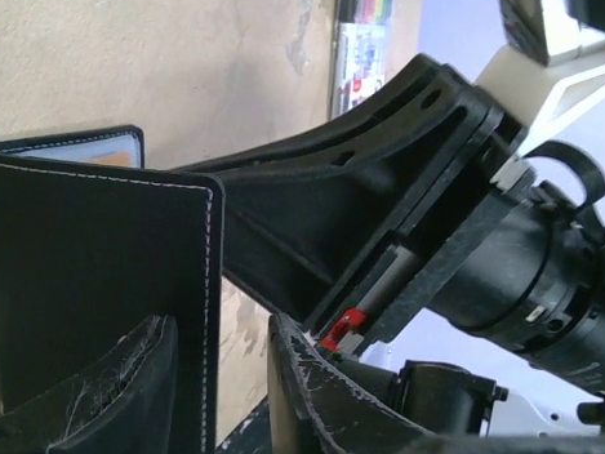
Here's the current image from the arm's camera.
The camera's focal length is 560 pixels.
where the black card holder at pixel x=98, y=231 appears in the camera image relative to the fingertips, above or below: Above.
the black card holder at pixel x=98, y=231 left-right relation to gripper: Left.
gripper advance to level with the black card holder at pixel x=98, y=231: 2.0 centimeters.
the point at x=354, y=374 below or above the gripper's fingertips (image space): Below.
